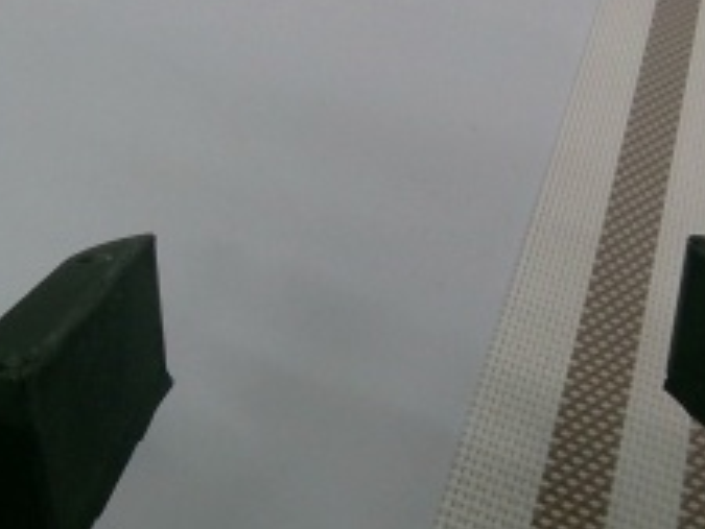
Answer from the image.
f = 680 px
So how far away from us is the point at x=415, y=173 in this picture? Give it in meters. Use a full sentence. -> From the lens, the point at x=415, y=173 is about 0.149 m away.
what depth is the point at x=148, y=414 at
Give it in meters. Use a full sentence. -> The camera is separated from the point at x=148, y=414 by 0.090 m.
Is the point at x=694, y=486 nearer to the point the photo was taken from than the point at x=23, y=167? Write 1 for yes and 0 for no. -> 1
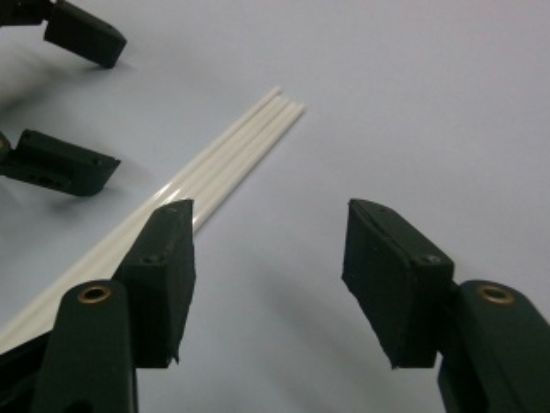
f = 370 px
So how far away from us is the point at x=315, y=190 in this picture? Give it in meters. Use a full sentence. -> From the lens, the point at x=315, y=190 is about 0.165 m away.
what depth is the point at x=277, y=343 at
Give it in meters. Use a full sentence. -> The camera is separated from the point at x=277, y=343 by 0.131 m.
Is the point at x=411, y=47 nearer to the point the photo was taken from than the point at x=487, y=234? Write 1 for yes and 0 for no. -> 0
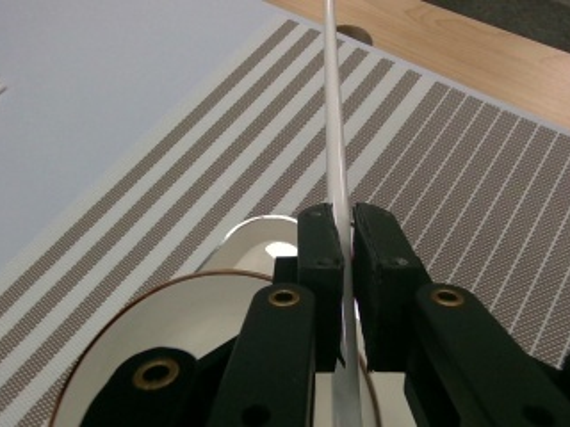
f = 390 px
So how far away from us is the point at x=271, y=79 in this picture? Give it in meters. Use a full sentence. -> From the lens, the point at x=271, y=79 is about 0.295 m away.
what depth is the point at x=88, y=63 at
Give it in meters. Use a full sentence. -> The camera is separated from the point at x=88, y=63 by 0.332 m.
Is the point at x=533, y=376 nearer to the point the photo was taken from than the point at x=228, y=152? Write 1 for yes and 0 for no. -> 1
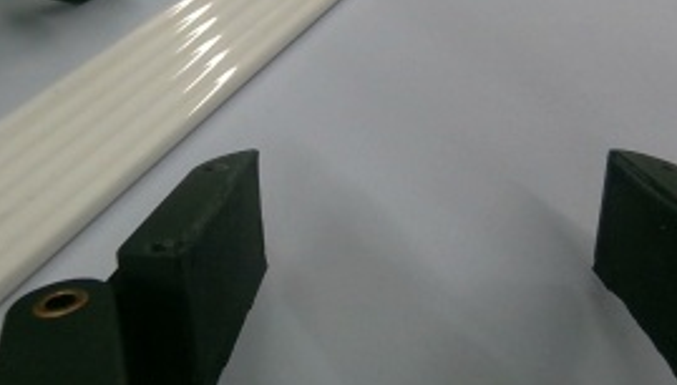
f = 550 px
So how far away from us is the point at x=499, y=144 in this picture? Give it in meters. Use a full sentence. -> From the lens, the point at x=499, y=144 is about 0.120 m away.
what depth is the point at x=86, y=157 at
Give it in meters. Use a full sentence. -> The camera is separated from the point at x=86, y=157 by 0.131 m.
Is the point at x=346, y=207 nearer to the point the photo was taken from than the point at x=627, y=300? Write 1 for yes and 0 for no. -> 0
